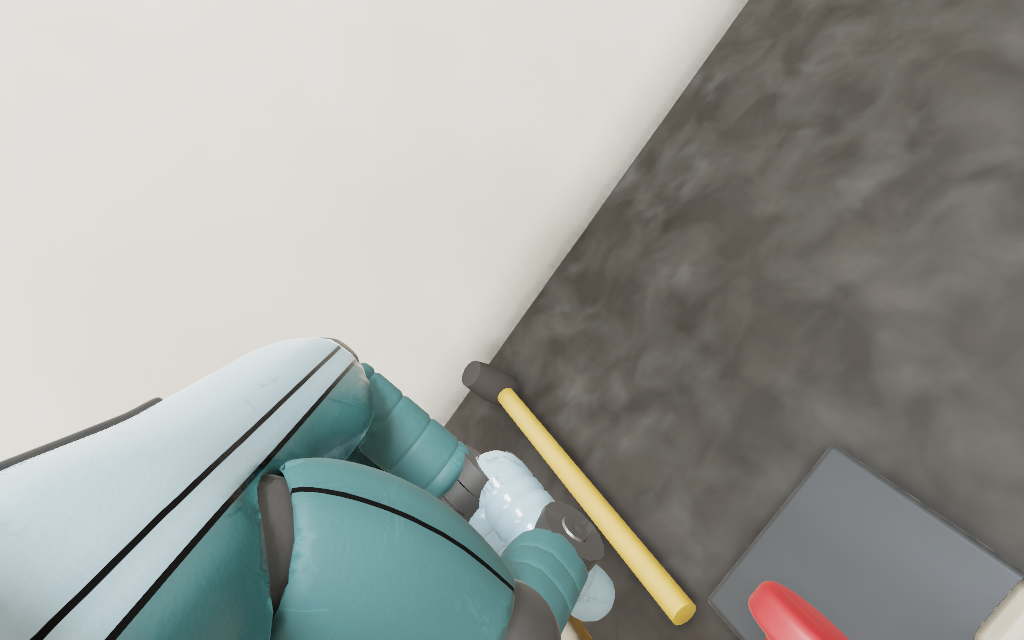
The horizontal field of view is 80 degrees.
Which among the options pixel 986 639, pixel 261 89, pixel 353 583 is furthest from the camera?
pixel 261 89

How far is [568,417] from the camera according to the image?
48.4 cm

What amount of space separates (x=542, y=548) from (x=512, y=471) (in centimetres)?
2.0

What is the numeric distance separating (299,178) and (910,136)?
424 mm

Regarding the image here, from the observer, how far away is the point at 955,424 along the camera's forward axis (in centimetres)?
29.4

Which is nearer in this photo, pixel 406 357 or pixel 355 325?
pixel 355 325

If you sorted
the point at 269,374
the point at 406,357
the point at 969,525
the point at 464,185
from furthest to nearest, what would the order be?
the point at 406,357 → the point at 464,185 → the point at 969,525 → the point at 269,374

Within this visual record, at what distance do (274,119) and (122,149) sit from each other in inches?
4.04

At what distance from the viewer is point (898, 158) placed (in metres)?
0.38

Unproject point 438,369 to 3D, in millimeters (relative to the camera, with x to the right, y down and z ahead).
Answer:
(-73, 49, 602)

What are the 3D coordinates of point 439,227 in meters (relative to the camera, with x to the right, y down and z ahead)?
(-0.064, -0.082, 0.541)

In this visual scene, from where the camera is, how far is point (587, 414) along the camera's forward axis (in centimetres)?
47.0

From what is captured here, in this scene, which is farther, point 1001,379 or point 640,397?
point 640,397

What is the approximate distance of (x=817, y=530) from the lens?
1.006ft

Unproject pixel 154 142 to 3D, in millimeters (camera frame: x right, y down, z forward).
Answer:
(-250, -124, 426)

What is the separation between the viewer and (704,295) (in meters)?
0.44

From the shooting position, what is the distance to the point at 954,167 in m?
0.35

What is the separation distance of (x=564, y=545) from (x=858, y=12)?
1.639ft

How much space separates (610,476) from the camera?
0.43 metres

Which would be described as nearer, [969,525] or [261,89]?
[969,525]

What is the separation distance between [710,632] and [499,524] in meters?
0.28

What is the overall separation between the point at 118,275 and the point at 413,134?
0.25m

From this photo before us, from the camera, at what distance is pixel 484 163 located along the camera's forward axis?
53.4cm
